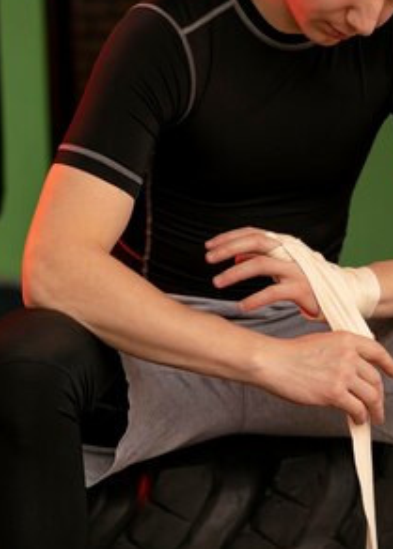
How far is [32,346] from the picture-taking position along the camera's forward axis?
1.85 m

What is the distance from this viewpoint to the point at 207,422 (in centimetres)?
206

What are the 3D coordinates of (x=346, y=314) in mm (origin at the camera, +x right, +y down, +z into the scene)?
(170, 46, 1944)

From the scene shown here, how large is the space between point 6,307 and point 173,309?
348 cm

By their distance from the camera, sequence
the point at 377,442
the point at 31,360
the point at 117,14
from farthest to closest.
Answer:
1. the point at 117,14
2. the point at 377,442
3. the point at 31,360

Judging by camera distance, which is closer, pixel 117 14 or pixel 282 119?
pixel 282 119

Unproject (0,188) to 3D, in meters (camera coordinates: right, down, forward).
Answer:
(-0.44, -0.19, 3.88)

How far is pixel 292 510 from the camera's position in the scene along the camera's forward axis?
2140mm

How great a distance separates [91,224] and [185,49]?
0.83 feet

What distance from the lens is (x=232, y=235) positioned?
1.96 meters

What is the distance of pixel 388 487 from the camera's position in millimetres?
2187

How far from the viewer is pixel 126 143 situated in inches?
76.4

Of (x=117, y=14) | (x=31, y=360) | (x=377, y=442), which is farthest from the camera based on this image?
(x=117, y=14)

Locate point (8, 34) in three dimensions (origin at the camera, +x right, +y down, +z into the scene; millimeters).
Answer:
(-606, -774, 5629)

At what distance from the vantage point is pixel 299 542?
2.14 meters

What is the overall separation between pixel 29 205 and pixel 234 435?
354cm

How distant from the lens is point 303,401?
188cm

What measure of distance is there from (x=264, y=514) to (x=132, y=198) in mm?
457

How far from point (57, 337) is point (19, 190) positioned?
3.80m

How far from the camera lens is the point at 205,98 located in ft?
6.67

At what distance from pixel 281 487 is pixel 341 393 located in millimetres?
324

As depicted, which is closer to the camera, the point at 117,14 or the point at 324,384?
the point at 324,384
